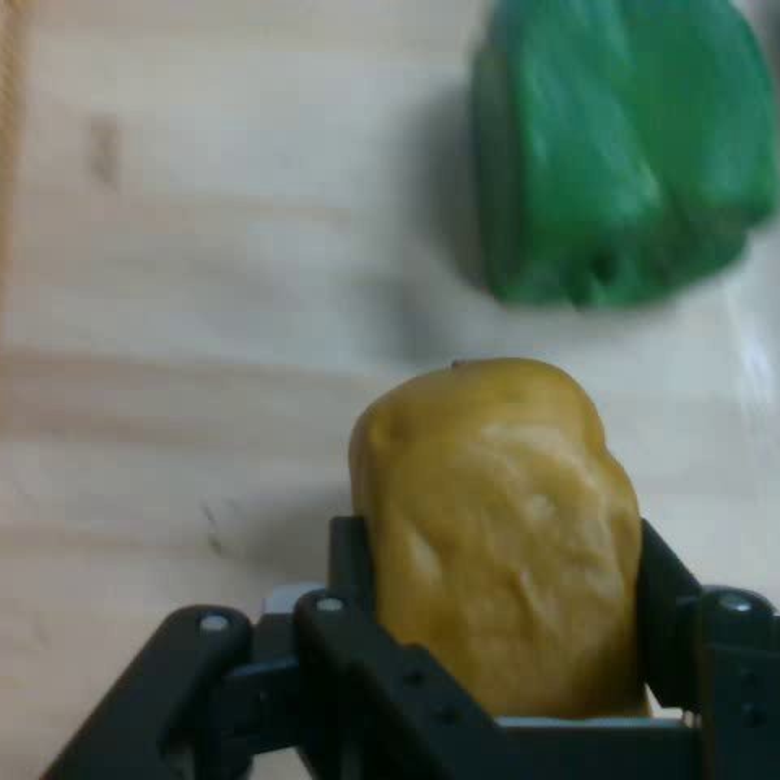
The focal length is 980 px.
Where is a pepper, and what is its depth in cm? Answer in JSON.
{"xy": [626, 155], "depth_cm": 21.8}
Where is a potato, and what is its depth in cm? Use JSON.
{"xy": [494, 504], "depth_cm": 15.7}
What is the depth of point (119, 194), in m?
0.275
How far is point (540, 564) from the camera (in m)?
0.154
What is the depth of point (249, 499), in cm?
25.9
